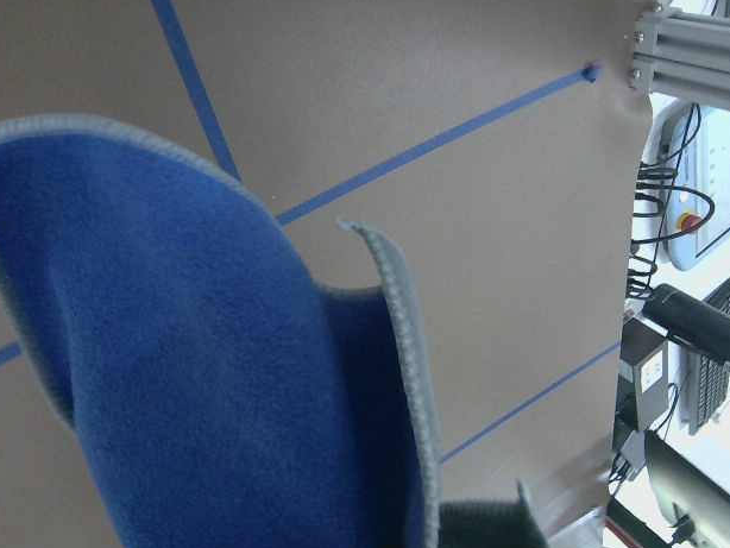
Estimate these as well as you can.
> How far off is the spot at pixel (309, 171) from whoever took this picture, in centimeters? A rough figure will do. Reply in plain English.
That's 39 centimeters.
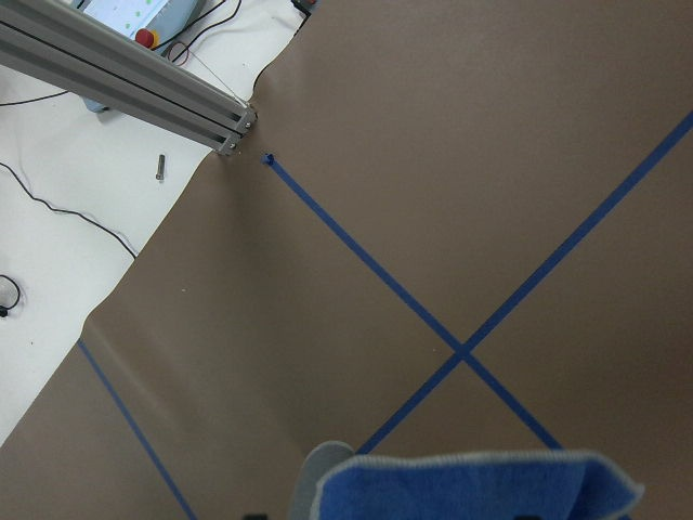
> How far off is the spot at pixel (196, 307) from whoever took this picture, in centimeters? A rough figure will do. Reply in plain English.
That's 65 centimeters.
